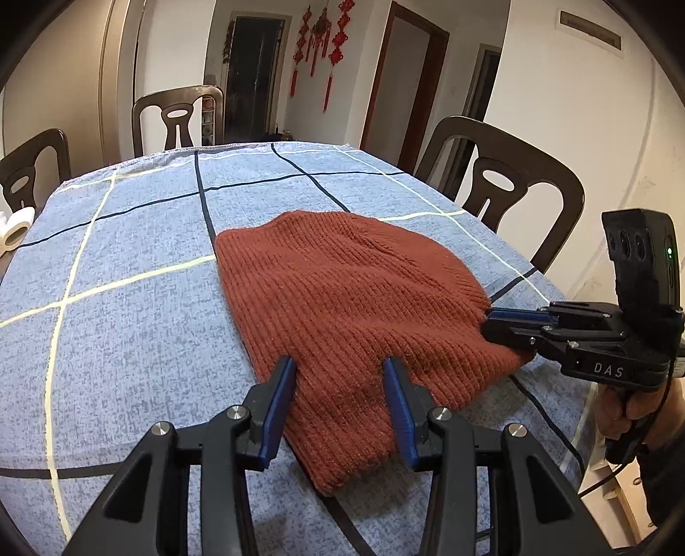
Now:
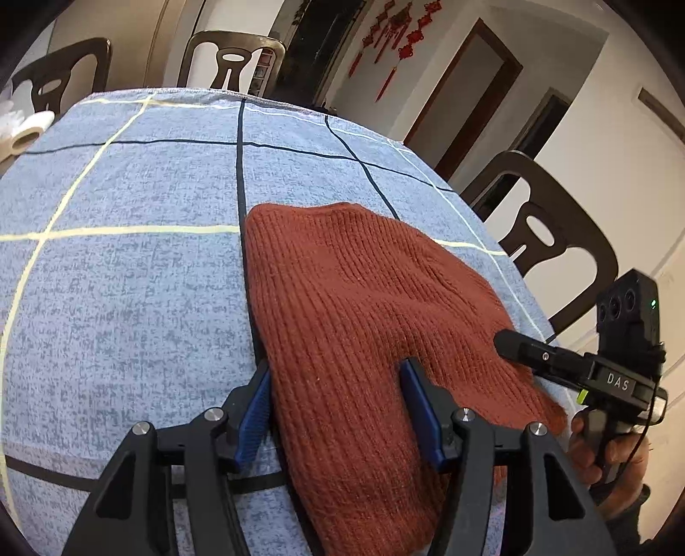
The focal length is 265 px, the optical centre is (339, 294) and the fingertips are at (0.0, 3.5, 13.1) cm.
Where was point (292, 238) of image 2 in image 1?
[247, 249]
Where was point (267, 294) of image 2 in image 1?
[238, 294]
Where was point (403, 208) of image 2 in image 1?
[352, 202]
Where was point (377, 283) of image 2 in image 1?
[322, 262]
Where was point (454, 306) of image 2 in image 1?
[392, 265]
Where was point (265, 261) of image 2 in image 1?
[229, 271]
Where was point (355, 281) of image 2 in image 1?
[304, 265]
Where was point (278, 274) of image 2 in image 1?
[243, 277]
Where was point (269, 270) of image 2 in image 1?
[237, 276]
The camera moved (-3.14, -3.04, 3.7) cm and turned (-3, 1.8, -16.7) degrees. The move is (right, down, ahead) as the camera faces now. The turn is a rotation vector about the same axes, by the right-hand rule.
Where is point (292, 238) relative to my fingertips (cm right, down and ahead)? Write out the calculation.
Match in image 1: (247, 249)
Lens distortion: too large to triangulate
Depth by eye ≈ 15.1 cm
Right of the camera = (x − centre x) × depth / focal length = (292 − 339) × 15.1 / 265 = -2.7 cm
Down from the camera = (y − centre y) × depth / focal length = (238 − 294) × 15.1 / 265 = -3.2 cm
Offset = (right, down, depth) − fingertips = (-2.7, -3.2, 15.1) − (0.0, 3.5, 13.1) = (-2.7, -6.7, 2.0) cm
Would closing now pinch that exact spot? no
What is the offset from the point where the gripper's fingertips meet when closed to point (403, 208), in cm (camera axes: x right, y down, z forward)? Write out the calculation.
Match in image 1: (352, 202)
Lens distortion: too large to triangulate
Depth by eye ≈ 29.4 cm
Right of the camera ≈ 7.6 cm
Down from the camera ≈ -10.1 cm
Offset = (right, down, depth) − fingertips = (7.6, -10.1, 29.4) − (0.0, 3.5, 13.1) = (7.6, -13.6, 16.3) cm
Would closing now pinch that exact spot? no
